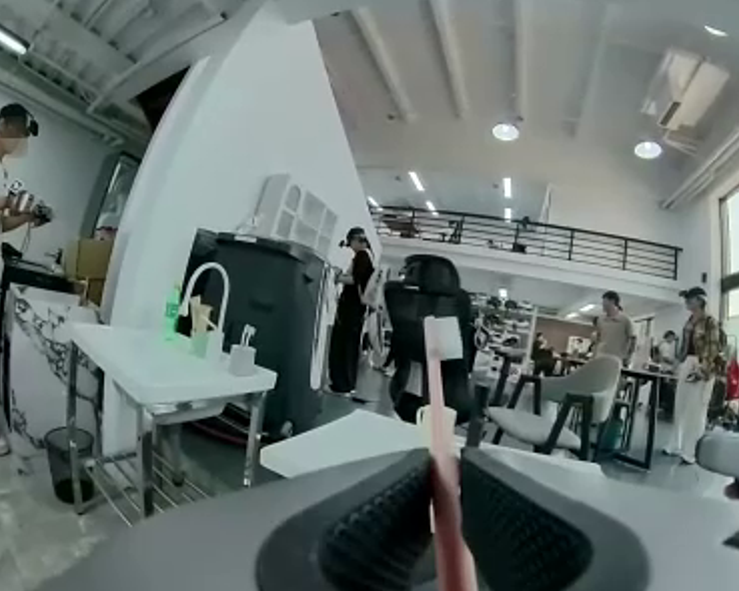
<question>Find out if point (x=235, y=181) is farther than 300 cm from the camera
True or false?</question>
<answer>False.</answer>
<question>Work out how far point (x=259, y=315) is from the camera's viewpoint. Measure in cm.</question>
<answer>147</answer>
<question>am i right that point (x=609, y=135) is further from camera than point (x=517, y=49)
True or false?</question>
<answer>True.</answer>
